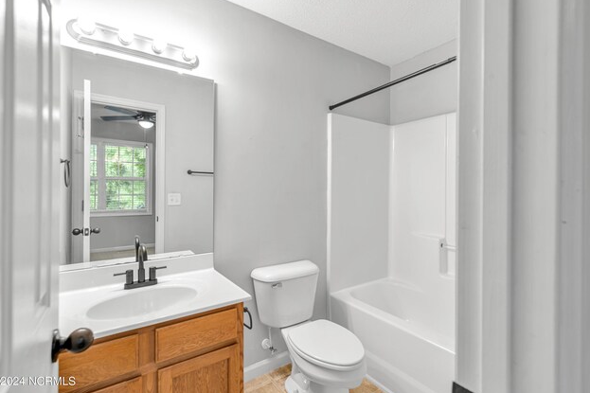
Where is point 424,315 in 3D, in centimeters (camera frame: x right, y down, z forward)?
(108, 99, 241)

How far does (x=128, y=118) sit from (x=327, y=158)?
1409 millimetres

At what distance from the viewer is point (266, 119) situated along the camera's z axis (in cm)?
205

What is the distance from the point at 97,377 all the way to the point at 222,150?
1285 millimetres

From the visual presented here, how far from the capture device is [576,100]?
0.32 metres

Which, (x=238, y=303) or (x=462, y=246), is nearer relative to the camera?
(x=462, y=246)

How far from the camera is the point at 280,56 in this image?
2114 mm

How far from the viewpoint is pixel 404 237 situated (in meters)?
2.65

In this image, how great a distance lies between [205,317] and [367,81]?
2.35 m

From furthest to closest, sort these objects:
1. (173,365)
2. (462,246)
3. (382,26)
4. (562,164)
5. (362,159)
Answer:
(362,159) → (382,26) → (173,365) → (462,246) → (562,164)

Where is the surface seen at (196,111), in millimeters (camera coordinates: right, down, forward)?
(-598, -518, 1759)

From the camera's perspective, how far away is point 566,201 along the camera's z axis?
324 mm

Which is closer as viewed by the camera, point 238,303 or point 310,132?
point 238,303

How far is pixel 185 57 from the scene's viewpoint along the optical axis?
170 cm

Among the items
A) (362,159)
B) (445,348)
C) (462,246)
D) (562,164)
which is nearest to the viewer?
(562,164)

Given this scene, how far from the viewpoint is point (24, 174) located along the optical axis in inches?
19.1

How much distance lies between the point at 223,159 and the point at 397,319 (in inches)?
61.5

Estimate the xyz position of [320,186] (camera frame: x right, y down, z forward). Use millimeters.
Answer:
(205, -84, 2324)

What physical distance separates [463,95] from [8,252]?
68cm

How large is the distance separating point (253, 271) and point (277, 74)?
140 cm

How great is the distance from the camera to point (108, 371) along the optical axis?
1.09m

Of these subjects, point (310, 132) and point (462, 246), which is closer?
point (462, 246)

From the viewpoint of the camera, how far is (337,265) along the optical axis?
2389mm
